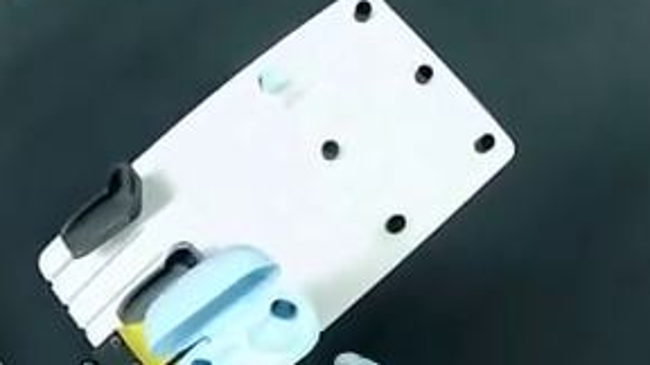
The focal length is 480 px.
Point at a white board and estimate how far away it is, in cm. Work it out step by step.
Position in the image: (240, 176)
Edge pixels: (193, 113), (353, 302)
Span in pixels = √((353 − 193)² + (302 − 113)²) = 248 px
Real span ≈ 15.8 cm
Distance = focal length × real span ÷ span in pixels = 480 × 15.8 ÷ 248 = 30.6 cm
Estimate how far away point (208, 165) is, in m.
0.284
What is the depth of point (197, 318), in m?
0.132
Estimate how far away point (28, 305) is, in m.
0.267
